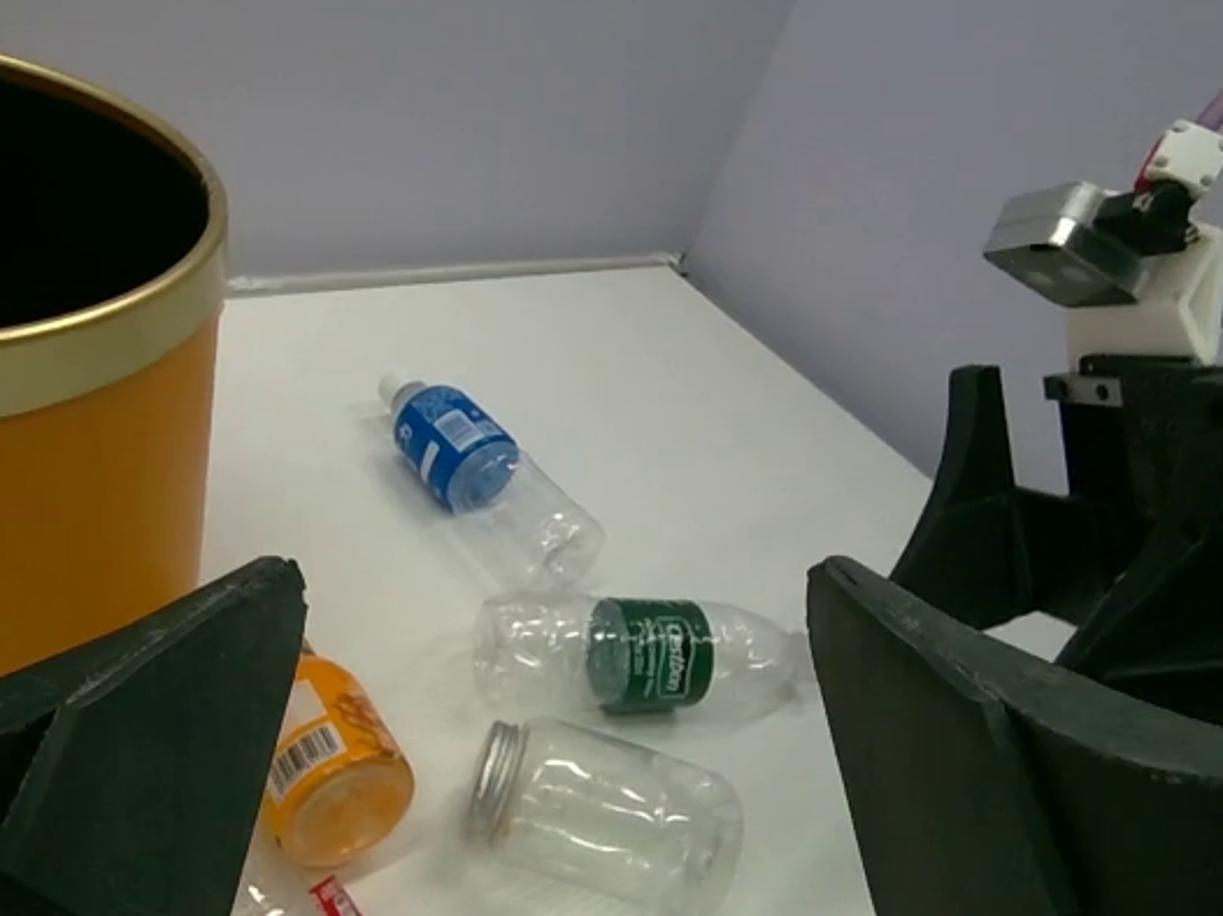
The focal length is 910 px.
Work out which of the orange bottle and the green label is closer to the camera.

Going with the orange bottle.

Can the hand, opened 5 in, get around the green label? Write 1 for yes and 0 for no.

1

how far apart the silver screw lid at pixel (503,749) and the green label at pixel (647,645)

They're about 4.6 in apart.

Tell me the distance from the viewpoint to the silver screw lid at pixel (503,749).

The silver screw lid at pixel (503,749) sits about 16.8 in away.

